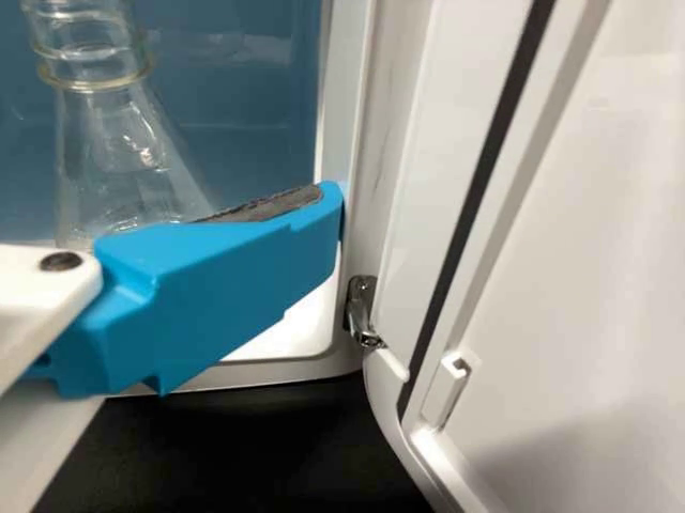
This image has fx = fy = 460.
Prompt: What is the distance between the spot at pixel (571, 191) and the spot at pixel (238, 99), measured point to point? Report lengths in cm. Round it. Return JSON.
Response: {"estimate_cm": 28}

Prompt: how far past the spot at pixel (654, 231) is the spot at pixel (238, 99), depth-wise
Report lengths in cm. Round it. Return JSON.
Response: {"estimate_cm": 24}

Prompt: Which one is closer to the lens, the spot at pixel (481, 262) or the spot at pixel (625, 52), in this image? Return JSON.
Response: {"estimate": "spot at pixel (625, 52)"}

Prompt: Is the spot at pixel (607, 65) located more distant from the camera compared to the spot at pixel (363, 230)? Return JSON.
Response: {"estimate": false}

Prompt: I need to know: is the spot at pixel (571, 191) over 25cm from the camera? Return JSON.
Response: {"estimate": false}

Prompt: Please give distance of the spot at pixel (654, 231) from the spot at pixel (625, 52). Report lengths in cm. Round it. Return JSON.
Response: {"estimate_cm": 3}

